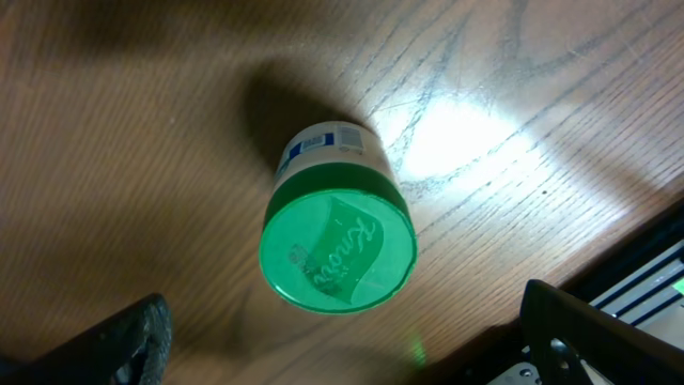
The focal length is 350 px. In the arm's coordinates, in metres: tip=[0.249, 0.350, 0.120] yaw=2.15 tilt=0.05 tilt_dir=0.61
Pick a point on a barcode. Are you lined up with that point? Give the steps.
Barcode: at (351, 136)
Going straight down, the gripper lands at: (339, 229)
Offset right in the picture ≈ 0.006 m
Offset up in the picture ≈ 0.020 m
Picture right, in the arm's axes = (cos(yaw), sin(yaw)) = (cos(2.15), sin(2.15)) = (-0.547, 0.837)
Picture up, in the arm's axes = (-sin(yaw), cos(yaw)) = (-0.837, -0.547)
Move = offset right × picture right + offset up × picture up = 0.006 × (-0.547, 0.837) + 0.020 × (-0.837, -0.547) = (-0.020, -0.006) m
Target = tip + move = (0.249, 0.350) + (-0.020, -0.006) = (0.229, 0.344) m
Distance to move = √((-0.020)² + (-0.006)²) = 0.021 m
Lined up (within 0.02 m)? 0.021 ≥ 0.02, so no
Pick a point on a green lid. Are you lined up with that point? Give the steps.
Green lid: at (337, 251)
Going straight down, the gripper lands at: (339, 229)
Offset right in the picture ≈ -0.001 m
Offset up in the picture ≈ -0.010 m
Picture right, in the arm's axes = (cos(yaw), sin(yaw)) = (cos(2.15), sin(2.15)) = (-0.547, 0.837)
Picture up, in the arm's axes = (-sin(yaw), cos(yaw)) = (-0.837, -0.547)
Move = offset right × picture right + offset up × picture up = -0.001 × (-0.547, 0.837) + (-0.010) × (-0.837, -0.547) = (0.009, 0.005) m
Target = tip + move = (0.249, 0.350) + (0.009, 0.005) = (0.258, 0.355) m
Distance to move = √(0.009² + 0.005²) = 0.010 m
Lined up (within 0.02 m)? 0.010 < 0.02, so yes
